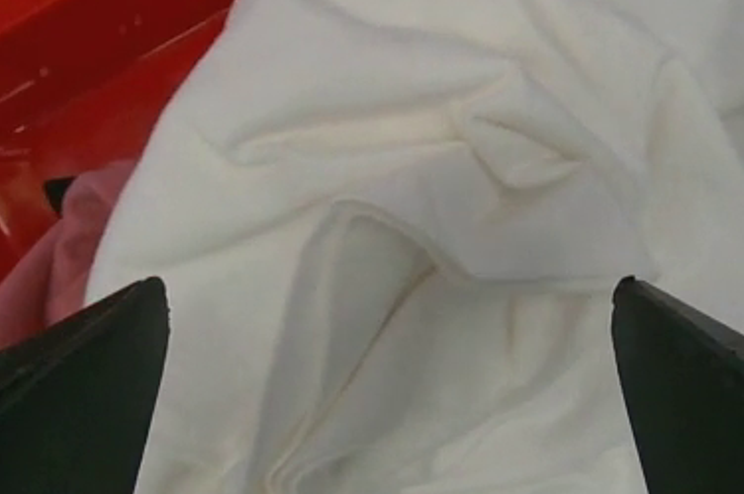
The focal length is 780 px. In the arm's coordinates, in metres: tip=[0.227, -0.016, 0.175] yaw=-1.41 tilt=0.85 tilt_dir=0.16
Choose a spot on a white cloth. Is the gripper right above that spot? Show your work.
White cloth: pixel (531, 62)
Spot straight below the gripper: (389, 277)
Offset right in the image ≈ 0.035 m
Offset up in the image ≈ 0.053 m
Image right, in the arm's axes = (cos(yaw), sin(yaw)) = (cos(-1.41), sin(-1.41)) = (0.160, -0.987)
Image up, in the arm's axes = (-sin(yaw), cos(yaw)) = (0.987, 0.160)
Move = offset right · image right + offset up · image up = 0.035 · (0.160, -0.987) + 0.053 · (0.987, 0.160) = (0.058, -0.026) m
Goal = tip + move = (0.227, -0.016) + (0.058, -0.026) = (0.285, -0.042) m
Distance to move = √(0.058² + (-0.026)²) = 0.064 m
Lined up (within 0.02 m)? 0.064 ≥ 0.02, so no
